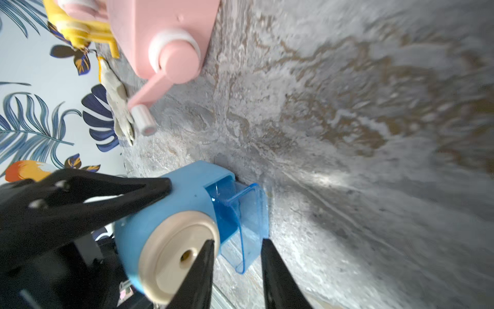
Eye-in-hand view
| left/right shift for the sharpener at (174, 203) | Left by 4.2cm |
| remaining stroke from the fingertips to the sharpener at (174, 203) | 2.1cm |
